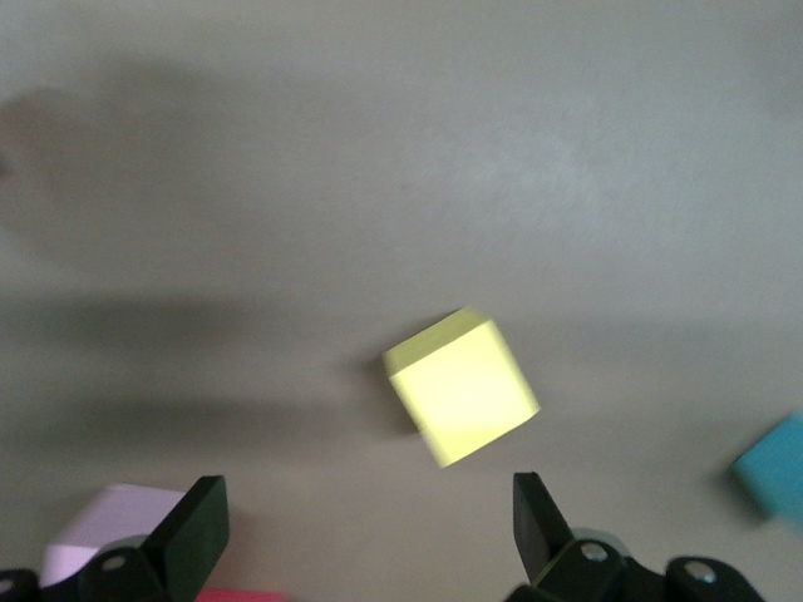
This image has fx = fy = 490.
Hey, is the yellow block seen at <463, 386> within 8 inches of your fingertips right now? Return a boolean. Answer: true
